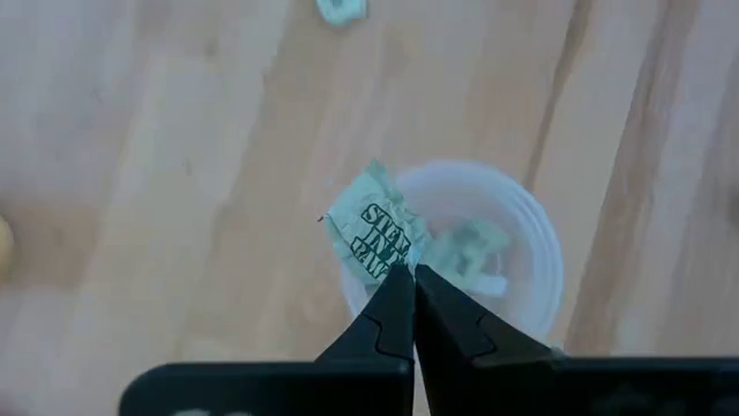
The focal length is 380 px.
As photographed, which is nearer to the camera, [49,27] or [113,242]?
[113,242]

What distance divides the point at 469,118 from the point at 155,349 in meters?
0.263

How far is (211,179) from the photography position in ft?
0.859

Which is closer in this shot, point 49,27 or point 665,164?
point 665,164

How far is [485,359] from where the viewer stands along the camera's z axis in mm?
57

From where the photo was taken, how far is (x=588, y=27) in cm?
23.7

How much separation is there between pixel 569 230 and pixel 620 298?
48 millimetres

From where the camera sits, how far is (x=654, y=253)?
21.8cm

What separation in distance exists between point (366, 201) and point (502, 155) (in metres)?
0.146

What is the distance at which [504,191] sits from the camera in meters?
0.234

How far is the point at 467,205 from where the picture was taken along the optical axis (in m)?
0.236

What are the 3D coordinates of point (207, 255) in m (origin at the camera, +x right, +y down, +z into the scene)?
(-0.114, 0.030, 0.257)

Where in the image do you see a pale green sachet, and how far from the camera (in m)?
(372, 236), 0.116 m

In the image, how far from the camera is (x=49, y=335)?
267 mm

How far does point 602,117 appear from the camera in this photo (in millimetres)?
230

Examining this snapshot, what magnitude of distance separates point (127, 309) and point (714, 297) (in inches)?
14.64

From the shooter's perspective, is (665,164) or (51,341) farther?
(51,341)

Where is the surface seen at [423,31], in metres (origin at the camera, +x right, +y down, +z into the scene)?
(0.034, -0.122, 0.251)
